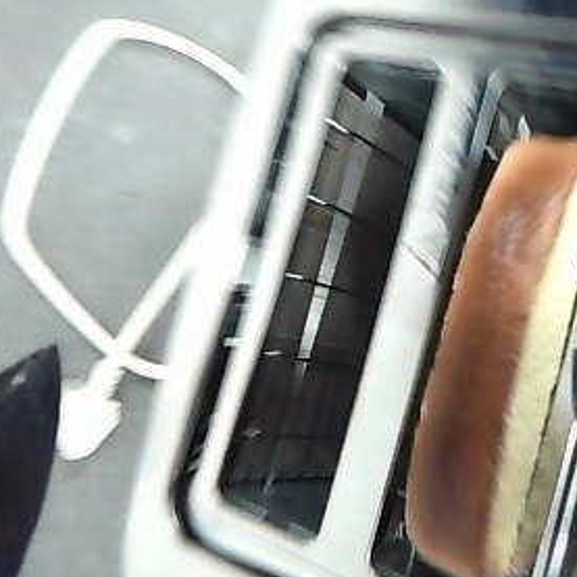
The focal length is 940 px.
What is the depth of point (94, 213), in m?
0.57
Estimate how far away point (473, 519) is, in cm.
22.5
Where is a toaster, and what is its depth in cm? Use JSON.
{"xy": [263, 244], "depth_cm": 29.5}
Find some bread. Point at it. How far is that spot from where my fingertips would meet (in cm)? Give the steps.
Where the fingertips would meet: at (317, 373), depth ≈ 13.3 cm
Bread: at (511, 348), depth ≈ 23.0 cm
Ahead = object depth - fingertip depth = 23.0 - 13.3 = 9.7 cm
Right of the fingertips ≈ 4.7 cm
Down from the fingertips ≈ 1.4 cm
Distance = √(ahead² + right² + down²) = √(9.7² + 4.7² + 1.4²) = 10.9 cm
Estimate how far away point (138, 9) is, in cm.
59.3
